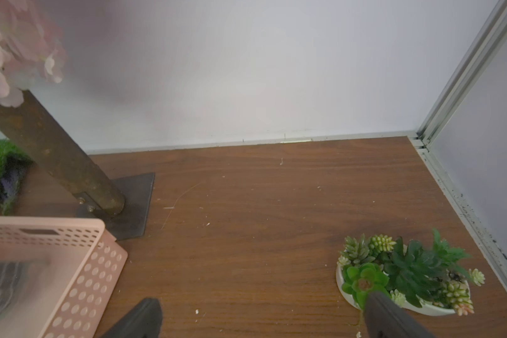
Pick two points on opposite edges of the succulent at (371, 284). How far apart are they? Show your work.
Actual size ~ 5.0 cm
Edges: (343, 290), (387, 282)
Size in pixels = sqrt((387 - 343)**2 + (290 - 282)**2) = 45 px
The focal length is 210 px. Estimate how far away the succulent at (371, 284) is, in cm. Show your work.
Distance = focal length * actual size / size in pixels = 210 * 5.0 / 45 = 23.3 cm
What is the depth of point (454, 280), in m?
0.246
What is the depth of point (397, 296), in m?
0.247
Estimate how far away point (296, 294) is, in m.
0.308
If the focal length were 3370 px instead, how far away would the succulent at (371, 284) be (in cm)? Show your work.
Distance = focal length * actual size / size in pixels = 3370 * 5.0 / 45 = 374.4 cm
